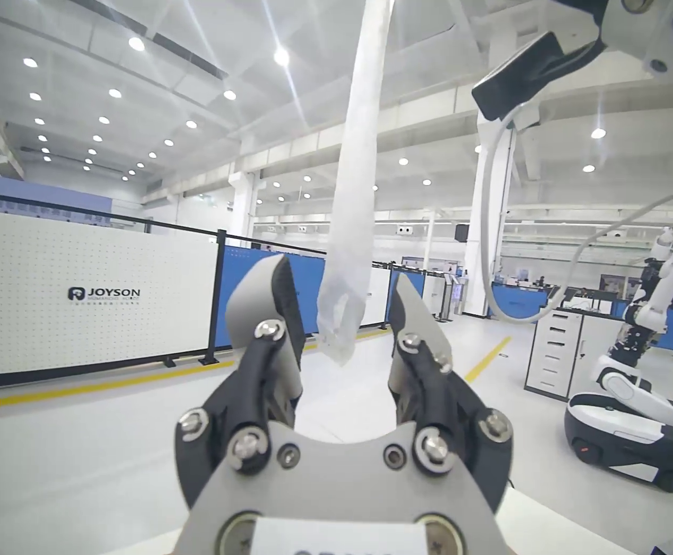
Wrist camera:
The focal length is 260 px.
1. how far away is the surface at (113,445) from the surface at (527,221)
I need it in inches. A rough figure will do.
Around 315 inches, point to point.
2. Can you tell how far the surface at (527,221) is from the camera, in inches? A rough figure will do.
Roughly 241 inches from the viewpoint.
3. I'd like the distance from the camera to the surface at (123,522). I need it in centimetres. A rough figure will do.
It's roughly 84 centimetres from the lens.
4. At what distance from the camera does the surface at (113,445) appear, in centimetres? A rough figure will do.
That's 119 centimetres.
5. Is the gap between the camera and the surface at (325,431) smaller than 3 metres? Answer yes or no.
yes
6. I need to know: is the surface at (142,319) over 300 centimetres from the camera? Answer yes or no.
no
